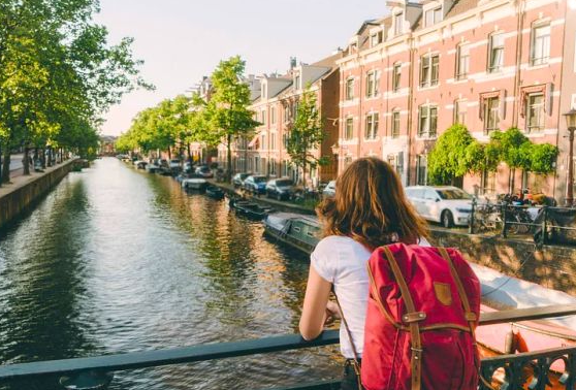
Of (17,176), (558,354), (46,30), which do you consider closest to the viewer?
(558,354)

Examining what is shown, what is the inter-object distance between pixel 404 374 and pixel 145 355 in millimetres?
1074

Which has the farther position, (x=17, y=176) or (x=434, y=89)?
(x=17, y=176)

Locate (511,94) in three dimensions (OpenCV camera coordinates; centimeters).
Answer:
(1137, -513, 2597)

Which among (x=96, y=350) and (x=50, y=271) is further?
(x=50, y=271)

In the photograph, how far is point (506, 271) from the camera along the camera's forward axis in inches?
692

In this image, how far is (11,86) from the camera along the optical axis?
2260cm

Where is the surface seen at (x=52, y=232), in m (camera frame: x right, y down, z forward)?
(-13.45, 2.15, 28.01)

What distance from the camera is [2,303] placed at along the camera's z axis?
15.6m

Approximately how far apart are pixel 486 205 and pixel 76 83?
1967 cm

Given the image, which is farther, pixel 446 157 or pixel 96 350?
pixel 446 157

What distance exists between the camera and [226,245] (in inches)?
1010

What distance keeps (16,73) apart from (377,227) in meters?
24.4

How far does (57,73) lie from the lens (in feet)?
74.7

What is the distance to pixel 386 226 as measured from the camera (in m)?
2.35

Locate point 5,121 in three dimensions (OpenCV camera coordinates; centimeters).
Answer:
(-1353, -354, 2341)

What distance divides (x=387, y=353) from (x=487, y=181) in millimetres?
27153

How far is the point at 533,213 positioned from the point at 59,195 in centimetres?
4331

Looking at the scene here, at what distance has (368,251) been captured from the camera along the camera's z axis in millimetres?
2314

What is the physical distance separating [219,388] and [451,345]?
1023 centimetres

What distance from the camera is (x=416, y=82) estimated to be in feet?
108

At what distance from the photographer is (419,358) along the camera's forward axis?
6.37 ft

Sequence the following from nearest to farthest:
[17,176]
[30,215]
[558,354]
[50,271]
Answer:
[558,354] → [50,271] → [30,215] → [17,176]
